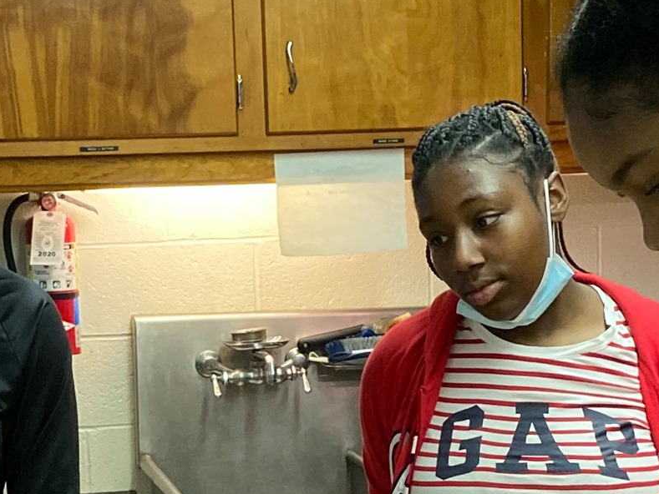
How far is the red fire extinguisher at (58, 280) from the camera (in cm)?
360.2
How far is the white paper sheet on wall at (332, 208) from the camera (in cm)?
365.0
